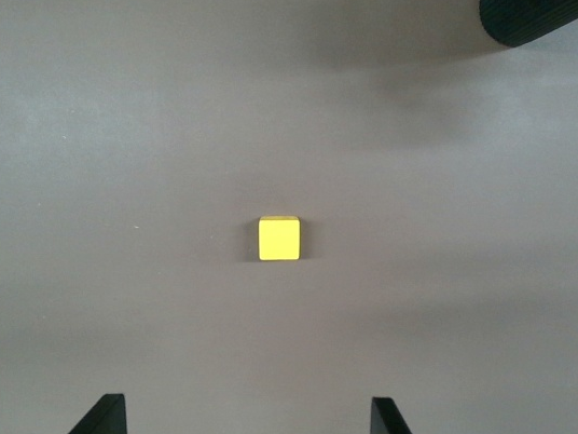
Question: distance from fingertips to the block at [279, 238] in m? Leave out the unit.
Answer: 0.361

